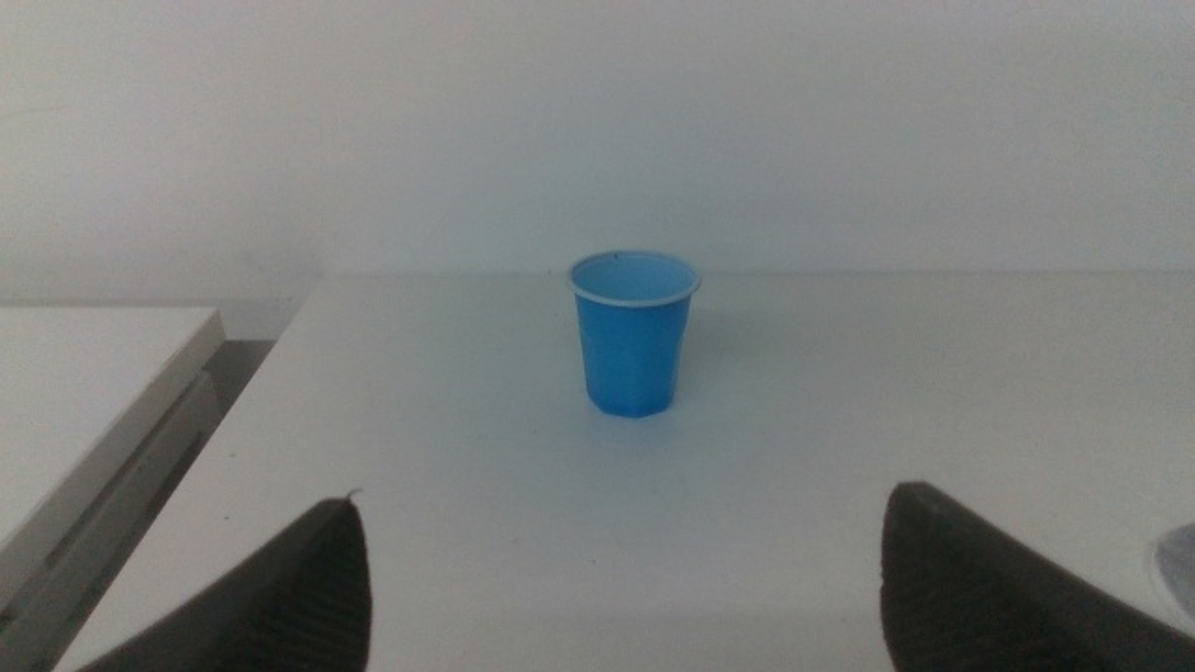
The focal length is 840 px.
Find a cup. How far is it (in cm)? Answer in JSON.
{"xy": [633, 333], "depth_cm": 43.0}
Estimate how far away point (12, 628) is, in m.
0.360
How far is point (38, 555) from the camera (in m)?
0.386
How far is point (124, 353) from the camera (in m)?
0.534
